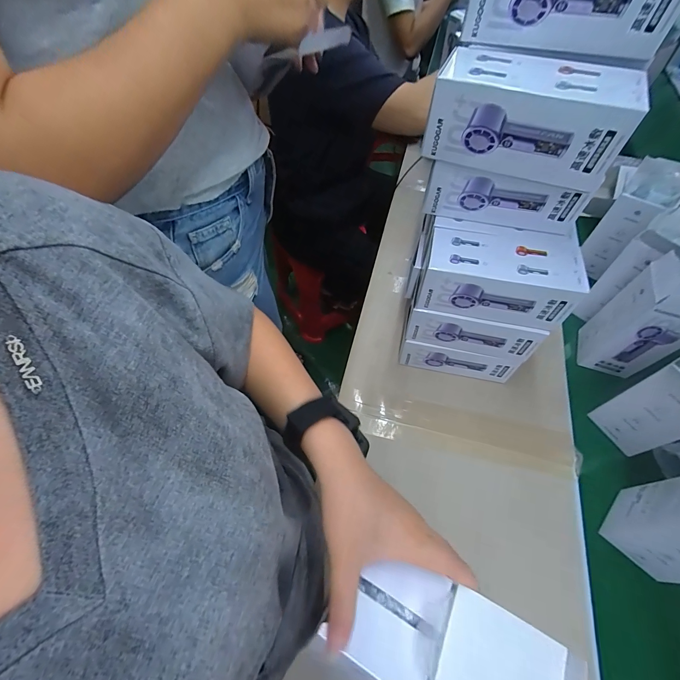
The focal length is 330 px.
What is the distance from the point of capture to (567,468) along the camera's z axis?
1.465 feet

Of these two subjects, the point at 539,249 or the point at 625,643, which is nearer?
the point at 539,249

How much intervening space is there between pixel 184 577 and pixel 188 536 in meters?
0.02

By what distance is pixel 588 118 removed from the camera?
267 mm

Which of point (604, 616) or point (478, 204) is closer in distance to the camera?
point (478, 204)

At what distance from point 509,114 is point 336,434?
0.31 meters

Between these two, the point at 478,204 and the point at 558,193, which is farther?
the point at 478,204

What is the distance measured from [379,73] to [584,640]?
94.8 cm

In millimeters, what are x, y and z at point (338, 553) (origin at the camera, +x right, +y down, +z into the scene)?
(-1, 137, 214)

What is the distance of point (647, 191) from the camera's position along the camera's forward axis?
1.679 ft

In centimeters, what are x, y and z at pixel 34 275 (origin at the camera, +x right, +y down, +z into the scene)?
(-12.5, -2.7, 13.7)

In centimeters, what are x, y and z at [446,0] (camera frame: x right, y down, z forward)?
(38.1, -121.0, 118.9)

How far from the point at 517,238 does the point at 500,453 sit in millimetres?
293

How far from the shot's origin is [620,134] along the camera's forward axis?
26.7 cm

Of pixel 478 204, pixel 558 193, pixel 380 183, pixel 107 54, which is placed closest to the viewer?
pixel 107 54

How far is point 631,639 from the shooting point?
0.53m

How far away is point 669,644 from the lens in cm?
49.9

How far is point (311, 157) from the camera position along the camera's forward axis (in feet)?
3.29

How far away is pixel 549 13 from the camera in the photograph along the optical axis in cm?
28.5

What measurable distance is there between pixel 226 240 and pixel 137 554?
352 millimetres

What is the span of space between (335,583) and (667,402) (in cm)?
42.6

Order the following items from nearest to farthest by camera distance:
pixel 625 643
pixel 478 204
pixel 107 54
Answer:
pixel 107 54, pixel 478 204, pixel 625 643

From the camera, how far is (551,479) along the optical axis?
1.481 ft
